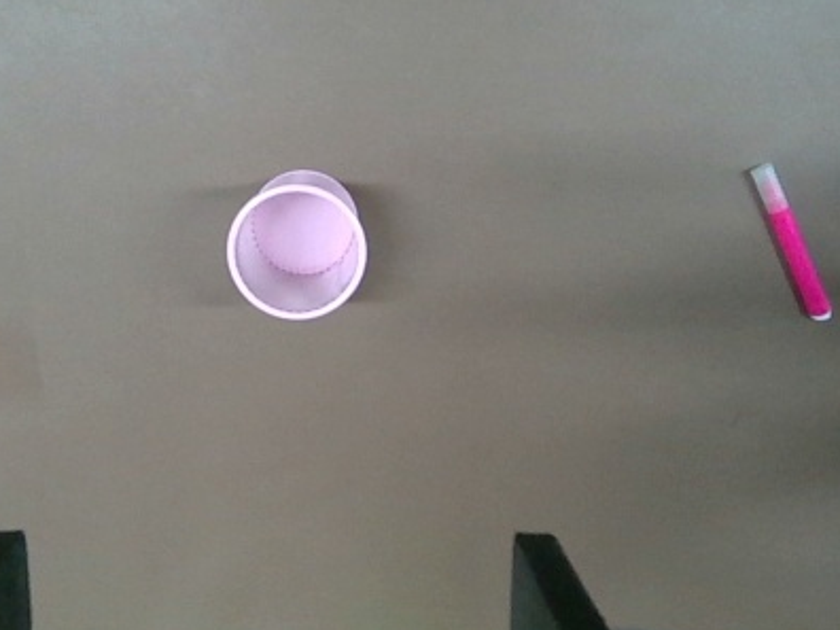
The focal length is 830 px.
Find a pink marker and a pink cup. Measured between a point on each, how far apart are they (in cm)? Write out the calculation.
Pink marker: at (813, 298), depth ≈ 62.3 cm
Pink cup: at (295, 245), depth ≈ 62.4 cm
Difference across the image ≈ 39.7 cm
Depth difference = 62.4 - 62.3 = 0.1 cm
Distance = sqrt(difference across the image^2 + depth difference^2) = sqrt(39.7^2 + 0.1^2) = 39.7 cm
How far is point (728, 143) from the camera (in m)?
0.60
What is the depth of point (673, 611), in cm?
70.3
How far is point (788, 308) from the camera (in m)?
0.63
